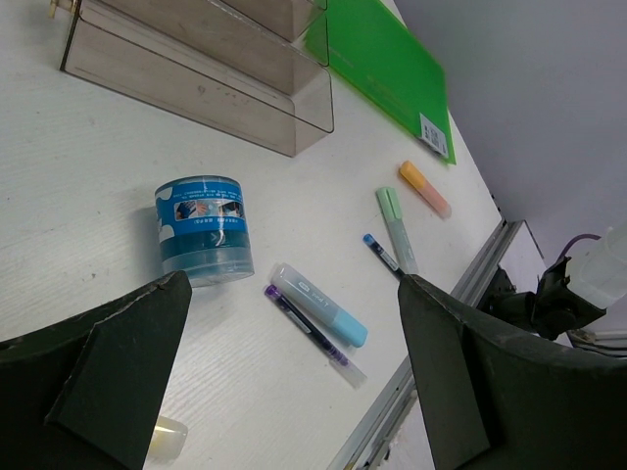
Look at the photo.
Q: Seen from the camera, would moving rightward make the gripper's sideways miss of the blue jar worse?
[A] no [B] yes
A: [B] yes
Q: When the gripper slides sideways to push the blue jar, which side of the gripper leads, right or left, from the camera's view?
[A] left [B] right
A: [A] left
